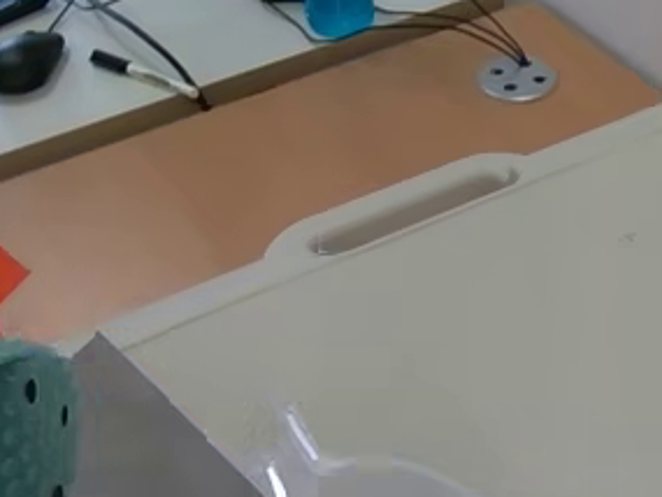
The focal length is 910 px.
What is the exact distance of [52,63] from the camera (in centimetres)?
94.9

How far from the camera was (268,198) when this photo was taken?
31.27 inches

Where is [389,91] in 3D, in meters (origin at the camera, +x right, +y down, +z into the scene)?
(0.057, -0.146, 0.883)

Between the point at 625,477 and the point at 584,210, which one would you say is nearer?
the point at 625,477

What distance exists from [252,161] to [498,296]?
0.494 meters

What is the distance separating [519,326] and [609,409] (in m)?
0.053

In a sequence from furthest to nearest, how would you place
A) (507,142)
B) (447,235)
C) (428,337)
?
(507,142), (447,235), (428,337)

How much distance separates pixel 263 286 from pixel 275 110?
0.520 metres

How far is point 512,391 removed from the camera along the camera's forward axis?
0.333m

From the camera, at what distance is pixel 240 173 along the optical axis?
825 mm

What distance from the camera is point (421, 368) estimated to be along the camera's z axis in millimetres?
347

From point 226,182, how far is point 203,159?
0.042 meters

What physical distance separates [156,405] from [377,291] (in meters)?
0.174

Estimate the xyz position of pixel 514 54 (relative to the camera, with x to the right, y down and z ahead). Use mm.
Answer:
(180, -189, 899)

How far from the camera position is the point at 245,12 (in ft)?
3.262

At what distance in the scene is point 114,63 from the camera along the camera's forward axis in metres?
0.940

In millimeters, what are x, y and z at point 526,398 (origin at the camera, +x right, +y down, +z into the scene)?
(72, 55, 330)

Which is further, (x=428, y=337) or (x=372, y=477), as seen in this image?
(x=428, y=337)

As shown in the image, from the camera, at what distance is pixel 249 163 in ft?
2.728

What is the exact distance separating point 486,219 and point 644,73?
20.98 inches

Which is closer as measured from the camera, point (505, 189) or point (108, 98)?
point (505, 189)

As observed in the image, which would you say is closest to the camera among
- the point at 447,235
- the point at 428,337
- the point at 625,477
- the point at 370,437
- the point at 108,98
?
the point at 625,477

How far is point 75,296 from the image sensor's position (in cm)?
74.3
